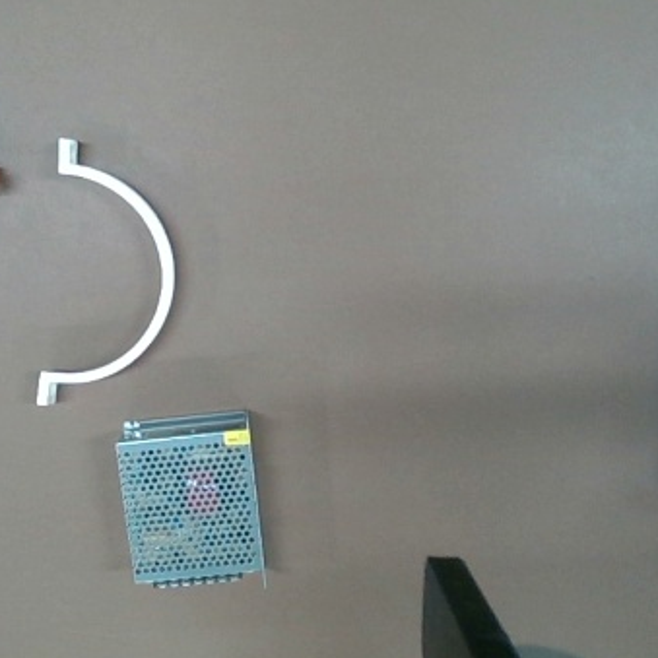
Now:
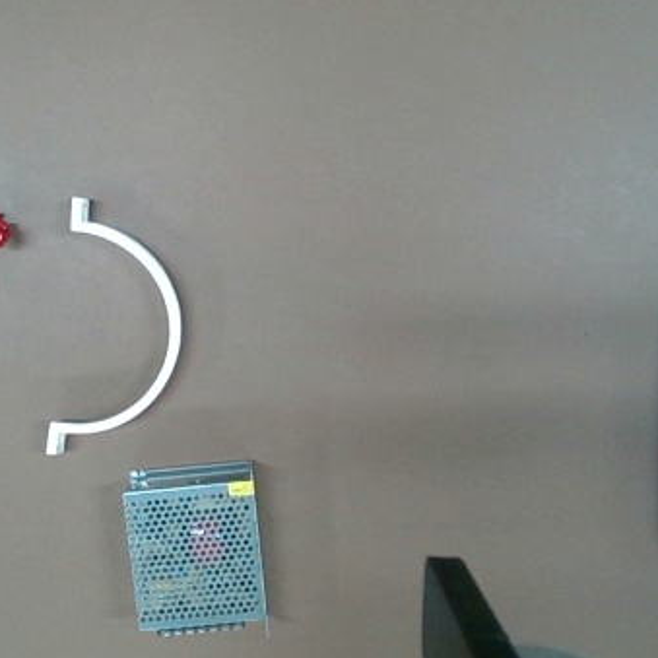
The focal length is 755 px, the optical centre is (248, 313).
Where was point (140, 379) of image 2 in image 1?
[133, 327]
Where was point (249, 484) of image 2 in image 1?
[245, 433]
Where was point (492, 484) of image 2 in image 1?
[494, 433]
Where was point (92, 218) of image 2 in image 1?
[80, 160]
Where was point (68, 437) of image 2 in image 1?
[60, 387]
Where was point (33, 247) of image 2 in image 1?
[20, 191]
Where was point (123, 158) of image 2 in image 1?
[111, 97]
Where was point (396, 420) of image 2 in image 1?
[396, 368]
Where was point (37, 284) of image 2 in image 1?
[25, 230]
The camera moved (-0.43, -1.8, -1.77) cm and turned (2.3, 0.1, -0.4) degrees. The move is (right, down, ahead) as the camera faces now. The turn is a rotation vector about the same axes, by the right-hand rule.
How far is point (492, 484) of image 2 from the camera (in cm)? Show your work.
Match in image 1: (494, 433)
Lens distortion: small
With the camera's turn undone = (494, 433) rotated by (-2.3, -0.1, 0.4) degrees = (493, 466)
Parallax in y = 466 - 484 = -18 px
Pixels from centre = 466 - 313 = 153 px
Depth = (focal length · move down - pixels from centre · move ahead) / parallax = (755 · (-1.8) - 153 · (-1.77)) / (-18) = (-1359 - (-270.81)) / (-18) = -1088.19 / (-18) = 60.5 cm
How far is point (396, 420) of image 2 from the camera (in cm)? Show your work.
Match in image 1: (396, 368)
Lens distortion: small
With the camera's turn undone = (396, 368) rotated by (-2.3, -0.1, 0.4) degrees = (395, 400)
Parallax in y = 400 - 420 = -20 px
Pixels from centre = 400 - 313 = 87 px
Depth = (focal length · move down - pixels from centre · move ahead) / parallax = (755 · (-1.8) - 87 · (-1.77)) / (-20) = (-1359 - (-153.99)) / (-20) = -1205.01 / (-20) = 60.3 cm
